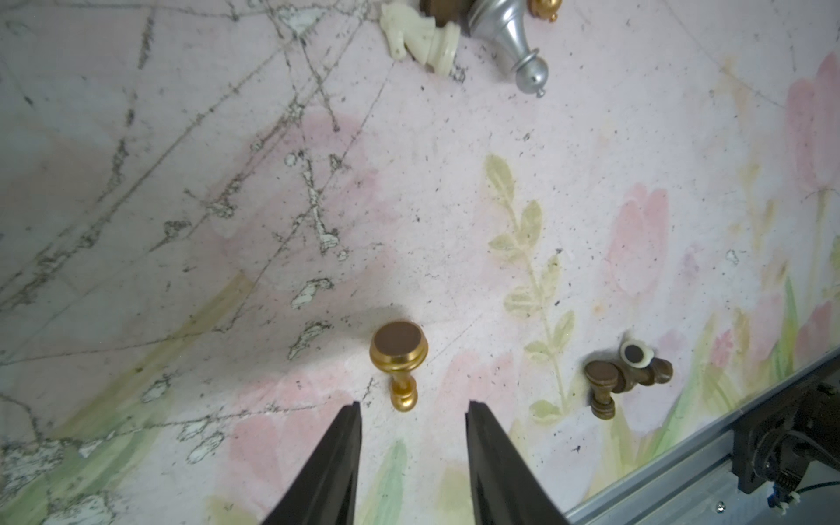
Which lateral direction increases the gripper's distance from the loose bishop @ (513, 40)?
left

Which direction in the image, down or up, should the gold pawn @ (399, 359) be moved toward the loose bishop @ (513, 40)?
up

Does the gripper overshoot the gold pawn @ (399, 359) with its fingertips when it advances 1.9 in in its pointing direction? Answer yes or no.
yes

